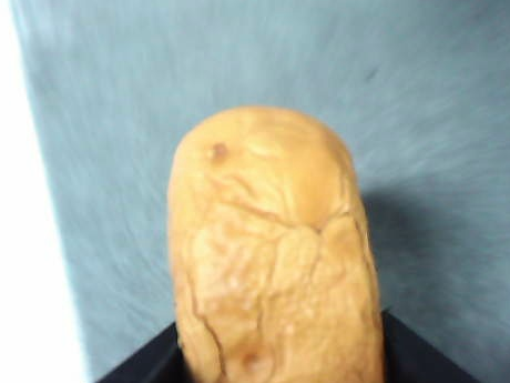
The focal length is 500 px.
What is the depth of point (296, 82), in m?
0.208
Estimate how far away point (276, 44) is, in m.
0.213
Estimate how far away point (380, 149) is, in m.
0.198
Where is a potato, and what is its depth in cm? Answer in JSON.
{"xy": [273, 273], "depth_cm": 10.0}
